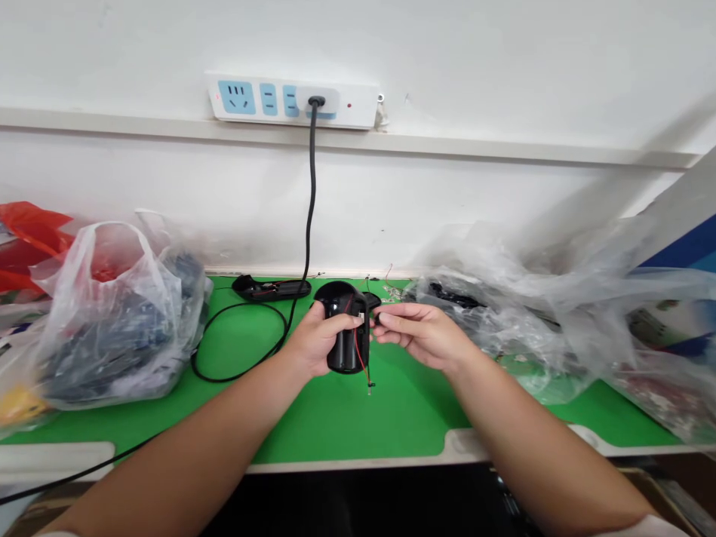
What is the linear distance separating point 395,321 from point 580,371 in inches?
11.53

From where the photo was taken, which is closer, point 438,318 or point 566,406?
point 438,318

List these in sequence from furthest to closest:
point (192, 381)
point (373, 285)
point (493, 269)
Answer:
point (373, 285) → point (493, 269) → point (192, 381)

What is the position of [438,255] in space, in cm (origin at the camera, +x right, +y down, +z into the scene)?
(17.2, -3.7, 52.1)

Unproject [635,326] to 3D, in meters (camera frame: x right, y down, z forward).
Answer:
(0.491, 0.136, 0.446)

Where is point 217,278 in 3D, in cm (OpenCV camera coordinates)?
(-29.9, 2.9, 49.3)

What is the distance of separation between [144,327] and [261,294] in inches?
7.24

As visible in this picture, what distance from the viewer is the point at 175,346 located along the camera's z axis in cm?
30.1

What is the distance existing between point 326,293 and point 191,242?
1.085 feet

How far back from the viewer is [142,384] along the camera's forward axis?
260 mm

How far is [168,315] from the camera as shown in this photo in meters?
0.300

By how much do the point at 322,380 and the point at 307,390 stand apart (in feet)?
0.082

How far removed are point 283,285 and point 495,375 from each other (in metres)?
0.365

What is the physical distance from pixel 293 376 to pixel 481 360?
208mm

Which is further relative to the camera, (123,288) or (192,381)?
(192,381)

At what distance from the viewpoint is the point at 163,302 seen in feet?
0.976

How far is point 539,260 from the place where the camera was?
0.525 meters

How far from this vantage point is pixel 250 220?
1.378ft

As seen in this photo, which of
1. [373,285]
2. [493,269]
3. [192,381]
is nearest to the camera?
[192,381]

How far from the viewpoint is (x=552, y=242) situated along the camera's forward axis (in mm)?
497

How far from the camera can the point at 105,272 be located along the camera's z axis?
31.7 cm

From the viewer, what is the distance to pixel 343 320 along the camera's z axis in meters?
0.270
